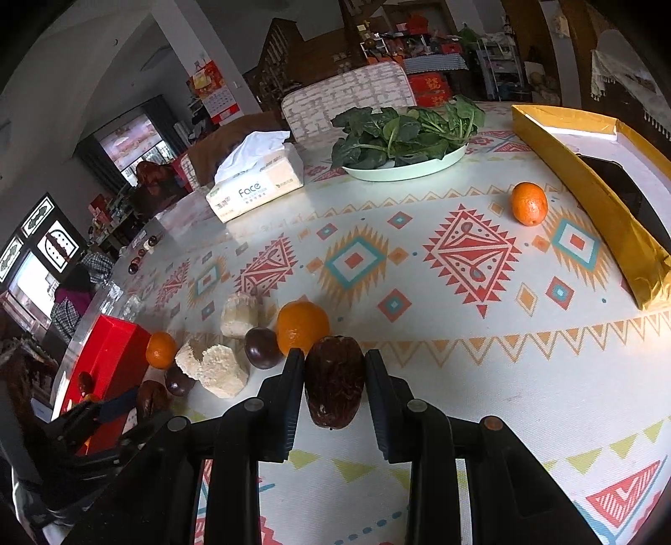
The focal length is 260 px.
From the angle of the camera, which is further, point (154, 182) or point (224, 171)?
point (154, 182)

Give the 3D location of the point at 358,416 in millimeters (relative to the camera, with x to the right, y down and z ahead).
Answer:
(14, 67, 125)

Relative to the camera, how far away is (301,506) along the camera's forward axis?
3.92 inches

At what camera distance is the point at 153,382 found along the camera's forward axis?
0.170 m

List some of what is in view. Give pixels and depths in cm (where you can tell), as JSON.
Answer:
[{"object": "wrinkled dark date", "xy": [334, 386], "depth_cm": 10.4}, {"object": "tissue box", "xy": [256, 185], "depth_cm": 32.1}, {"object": "gold box", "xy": [587, 189]}]

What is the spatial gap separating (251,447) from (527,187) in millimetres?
215

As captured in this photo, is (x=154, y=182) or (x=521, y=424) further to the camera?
(x=154, y=182)

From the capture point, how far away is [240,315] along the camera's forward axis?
0.581 feet

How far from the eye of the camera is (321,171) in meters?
0.352

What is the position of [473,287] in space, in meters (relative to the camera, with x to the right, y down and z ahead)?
(0.089, -0.001, 0.144)

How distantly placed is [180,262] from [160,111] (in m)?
7.224

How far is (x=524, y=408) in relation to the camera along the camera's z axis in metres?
0.089

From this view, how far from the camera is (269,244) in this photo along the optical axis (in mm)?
271

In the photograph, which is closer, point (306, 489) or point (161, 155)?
point (306, 489)

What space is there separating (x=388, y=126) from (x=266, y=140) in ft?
0.609

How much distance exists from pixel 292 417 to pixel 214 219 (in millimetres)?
422

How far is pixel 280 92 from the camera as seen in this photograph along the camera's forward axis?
2.714 metres

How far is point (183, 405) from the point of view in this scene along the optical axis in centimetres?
17.4
